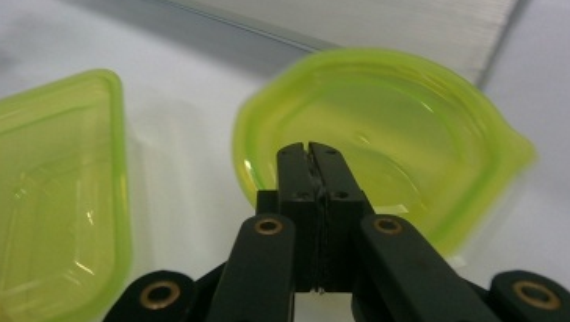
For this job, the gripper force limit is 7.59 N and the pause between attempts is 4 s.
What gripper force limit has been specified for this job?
The specified gripper force limit is 7.59 N.

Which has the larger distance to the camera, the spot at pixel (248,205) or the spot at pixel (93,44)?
The spot at pixel (93,44).

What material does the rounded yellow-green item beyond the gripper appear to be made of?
Translucent plastic

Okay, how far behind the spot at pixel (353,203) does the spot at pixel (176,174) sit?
136mm.

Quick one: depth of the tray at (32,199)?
213mm.

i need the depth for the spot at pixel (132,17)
327mm.

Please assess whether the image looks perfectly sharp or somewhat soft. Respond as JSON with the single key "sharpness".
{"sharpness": "somewhat soft"}

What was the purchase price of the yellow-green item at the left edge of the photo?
The photo cannot show its price.

